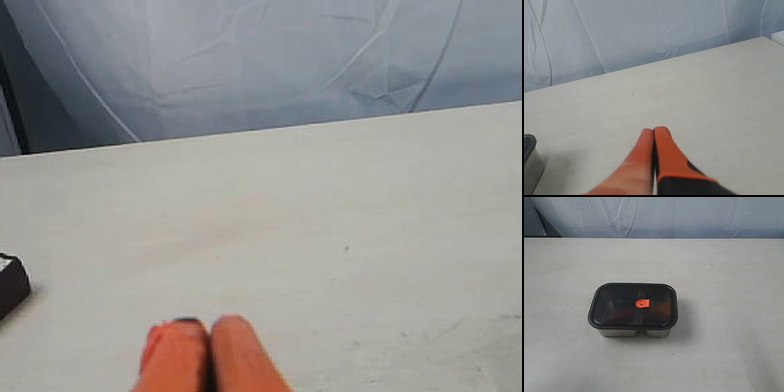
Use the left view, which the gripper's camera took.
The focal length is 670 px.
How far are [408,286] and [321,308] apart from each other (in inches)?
2.30

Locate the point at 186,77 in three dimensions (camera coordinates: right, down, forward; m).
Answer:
(-0.078, -0.125, 0.697)

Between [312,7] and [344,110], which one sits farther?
[344,110]

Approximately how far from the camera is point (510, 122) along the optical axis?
2.088 feet

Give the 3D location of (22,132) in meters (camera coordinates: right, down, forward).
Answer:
(-0.379, -0.101, 1.035)

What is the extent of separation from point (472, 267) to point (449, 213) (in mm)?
68

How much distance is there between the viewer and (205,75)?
0.70 metres

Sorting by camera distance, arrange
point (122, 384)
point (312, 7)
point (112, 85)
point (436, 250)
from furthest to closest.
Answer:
point (112, 85), point (312, 7), point (436, 250), point (122, 384)

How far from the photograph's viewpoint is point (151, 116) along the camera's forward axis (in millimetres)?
728

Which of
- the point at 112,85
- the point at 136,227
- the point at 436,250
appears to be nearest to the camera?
the point at 436,250

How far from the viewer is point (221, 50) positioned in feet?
2.24

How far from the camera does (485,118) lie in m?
0.65

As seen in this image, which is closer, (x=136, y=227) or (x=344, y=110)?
(x=136, y=227)

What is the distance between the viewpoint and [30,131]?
1039 millimetres

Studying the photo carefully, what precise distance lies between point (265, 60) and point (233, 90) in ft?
0.15

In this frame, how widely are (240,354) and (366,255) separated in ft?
1.24

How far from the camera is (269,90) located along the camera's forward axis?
0.71 metres

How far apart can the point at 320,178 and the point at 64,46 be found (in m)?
0.34

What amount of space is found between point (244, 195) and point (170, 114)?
0.662 ft

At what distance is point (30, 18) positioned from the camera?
0.73 meters

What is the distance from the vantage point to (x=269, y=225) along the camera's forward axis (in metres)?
0.51

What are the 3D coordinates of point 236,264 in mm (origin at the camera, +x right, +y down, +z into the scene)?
(-18, 49, 473)
